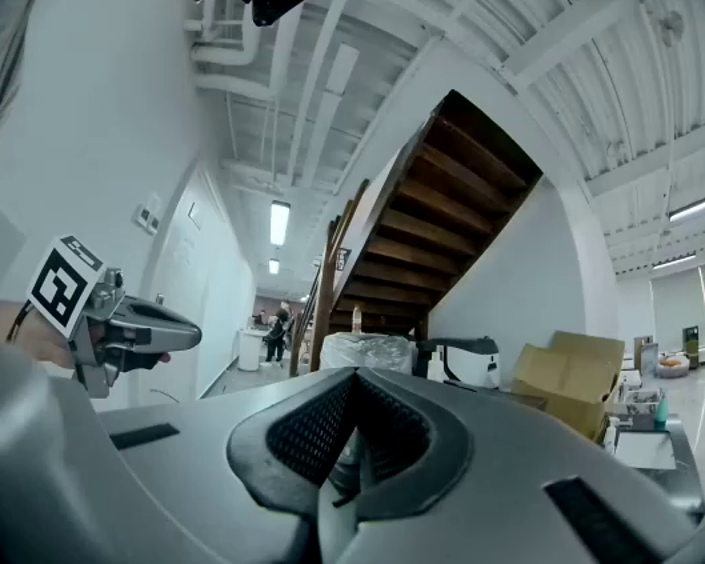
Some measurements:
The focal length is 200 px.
From where the picture was taken, the spot at (315, 208) is about 2.44 meters away.
Measured from the camera, the spot at (501, 160) is 1.23 meters away.
The spot at (208, 392) is at a depth of 2.03 meters.
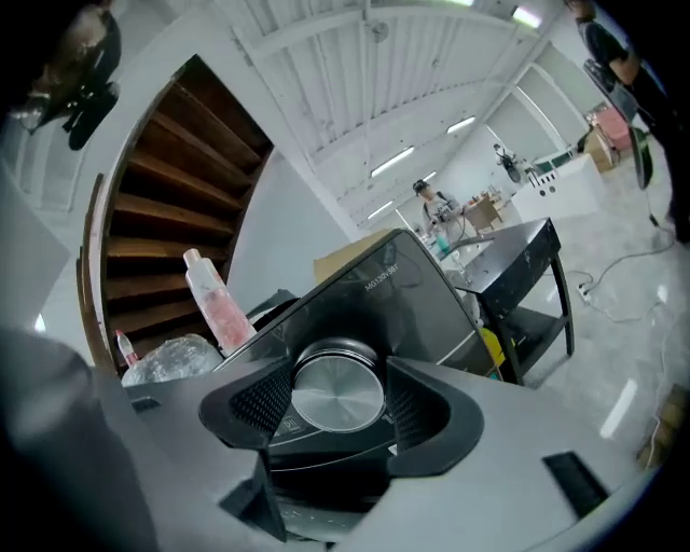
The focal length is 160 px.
From where the picture was taken, the spot at (195, 311) is about 1.24 meters away.
Measured from the camera, the spot at (464, 189) is 4.92 meters away.
The spot at (346, 174) is at a depth of 2.98 meters.
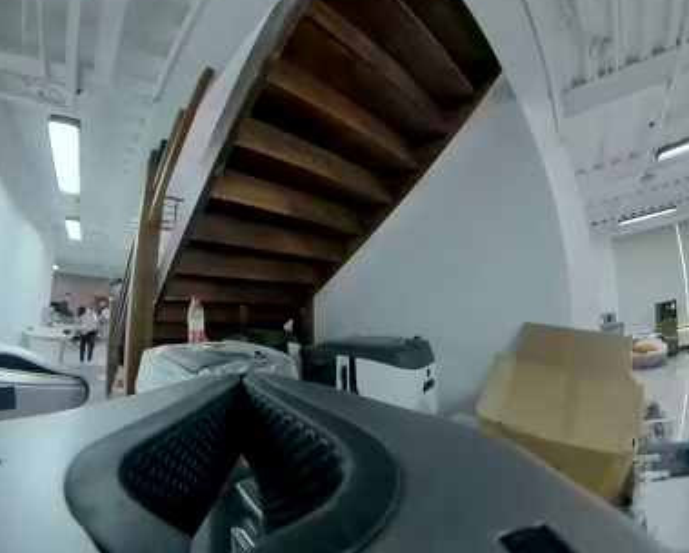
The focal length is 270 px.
From where the picture was taken, the spot at (60, 271) is about 2.67 meters away.
Measured from the camera, the spot at (277, 210) is 1.33 meters away.
The spot at (146, 219) is at a depth of 1.36 meters.
